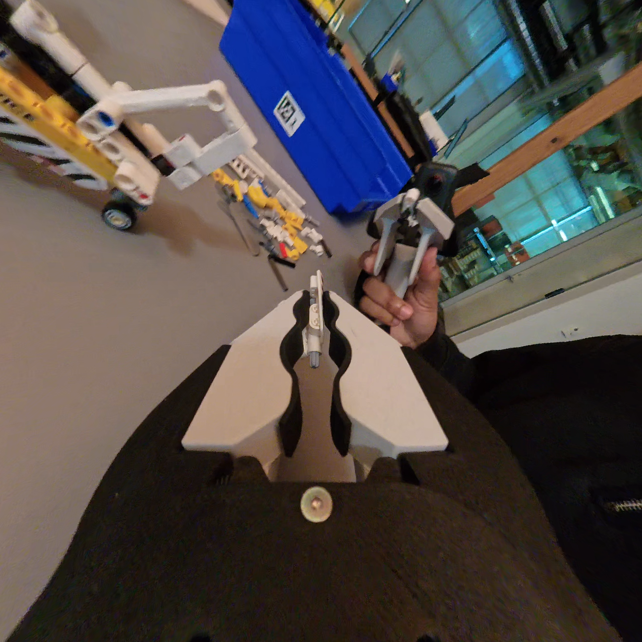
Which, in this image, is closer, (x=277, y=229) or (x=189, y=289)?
(x=189, y=289)

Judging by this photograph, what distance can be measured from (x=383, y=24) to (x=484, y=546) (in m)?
6.85

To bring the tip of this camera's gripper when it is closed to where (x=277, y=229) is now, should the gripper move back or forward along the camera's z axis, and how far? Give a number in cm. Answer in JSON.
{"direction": "forward", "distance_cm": 10.2}

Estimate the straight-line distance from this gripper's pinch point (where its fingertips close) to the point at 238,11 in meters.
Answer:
0.42

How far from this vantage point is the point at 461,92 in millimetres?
4830

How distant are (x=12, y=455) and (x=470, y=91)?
6.81 m

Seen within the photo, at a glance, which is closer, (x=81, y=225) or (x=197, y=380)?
(x=197, y=380)

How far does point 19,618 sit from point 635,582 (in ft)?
1.03

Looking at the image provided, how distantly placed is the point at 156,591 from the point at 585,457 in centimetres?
32.8

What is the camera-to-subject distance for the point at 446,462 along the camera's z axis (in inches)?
2.41

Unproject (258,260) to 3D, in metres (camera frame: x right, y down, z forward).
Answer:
(-0.052, -0.050, 0.224)

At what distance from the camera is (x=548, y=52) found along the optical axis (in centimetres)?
394.1

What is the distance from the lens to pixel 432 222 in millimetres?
193

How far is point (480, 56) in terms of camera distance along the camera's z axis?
4.52 metres

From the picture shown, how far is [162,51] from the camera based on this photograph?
0.26 metres

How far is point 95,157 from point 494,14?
272.39 inches

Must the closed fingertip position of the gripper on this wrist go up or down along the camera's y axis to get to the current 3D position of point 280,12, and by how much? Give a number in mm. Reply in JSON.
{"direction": "up", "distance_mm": 338}

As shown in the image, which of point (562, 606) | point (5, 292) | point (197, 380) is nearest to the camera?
point (562, 606)

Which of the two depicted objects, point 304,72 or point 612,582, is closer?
point 612,582

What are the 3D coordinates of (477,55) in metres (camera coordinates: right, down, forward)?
(2.632, -4.473, 4.535)

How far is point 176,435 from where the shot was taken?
0.07 meters

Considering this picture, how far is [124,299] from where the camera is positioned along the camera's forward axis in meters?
0.13

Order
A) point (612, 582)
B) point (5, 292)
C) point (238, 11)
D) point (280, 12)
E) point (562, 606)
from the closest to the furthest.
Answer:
1. point (562, 606)
2. point (5, 292)
3. point (612, 582)
4. point (280, 12)
5. point (238, 11)

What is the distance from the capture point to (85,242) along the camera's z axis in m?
0.13

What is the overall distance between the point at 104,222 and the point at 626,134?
4.74m

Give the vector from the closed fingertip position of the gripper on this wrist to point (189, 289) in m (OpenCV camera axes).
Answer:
(-0.080, -0.005, 0.011)

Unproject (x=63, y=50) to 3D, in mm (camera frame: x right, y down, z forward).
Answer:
(-85, -90, 89)
